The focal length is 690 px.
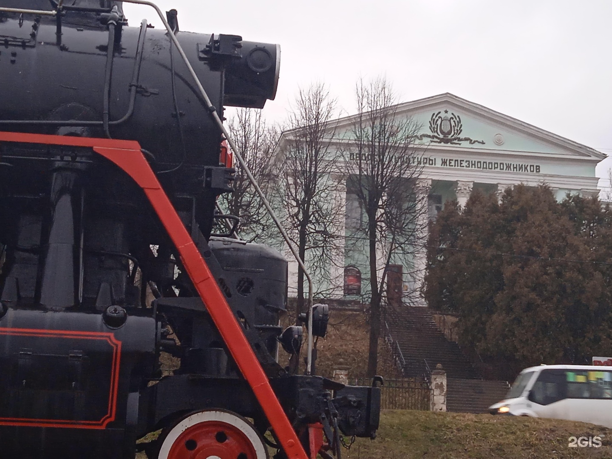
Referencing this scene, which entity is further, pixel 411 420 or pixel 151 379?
pixel 411 420

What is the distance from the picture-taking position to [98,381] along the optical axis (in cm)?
487

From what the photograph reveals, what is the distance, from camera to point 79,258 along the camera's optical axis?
530 cm

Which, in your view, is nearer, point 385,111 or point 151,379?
point 151,379

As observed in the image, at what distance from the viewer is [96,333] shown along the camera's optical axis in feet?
16.0

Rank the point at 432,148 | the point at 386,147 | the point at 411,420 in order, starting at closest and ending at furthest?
the point at 411,420 → the point at 386,147 → the point at 432,148

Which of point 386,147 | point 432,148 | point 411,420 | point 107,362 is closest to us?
point 107,362

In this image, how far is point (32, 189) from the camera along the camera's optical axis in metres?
5.66

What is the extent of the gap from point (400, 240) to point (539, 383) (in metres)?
12.4

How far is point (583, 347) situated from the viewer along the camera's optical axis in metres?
26.7

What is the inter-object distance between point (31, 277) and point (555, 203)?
92.6 ft

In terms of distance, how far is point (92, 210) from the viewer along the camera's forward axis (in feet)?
18.6

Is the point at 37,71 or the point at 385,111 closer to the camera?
the point at 37,71

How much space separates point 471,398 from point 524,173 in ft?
71.6

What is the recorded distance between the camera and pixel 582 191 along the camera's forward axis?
42844 millimetres

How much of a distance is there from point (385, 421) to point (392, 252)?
1596 centimetres

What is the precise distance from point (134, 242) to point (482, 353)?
24.6 metres

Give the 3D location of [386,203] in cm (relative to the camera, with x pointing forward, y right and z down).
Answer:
(2552, 296, -97)

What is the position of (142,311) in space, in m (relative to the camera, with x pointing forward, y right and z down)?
(5.30, -1.25, 0.63)

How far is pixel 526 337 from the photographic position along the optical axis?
26391 mm

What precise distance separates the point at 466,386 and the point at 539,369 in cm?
781

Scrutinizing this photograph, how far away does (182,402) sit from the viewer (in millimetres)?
5363

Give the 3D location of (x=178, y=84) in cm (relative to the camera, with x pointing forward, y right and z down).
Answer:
(565, -104, -119)
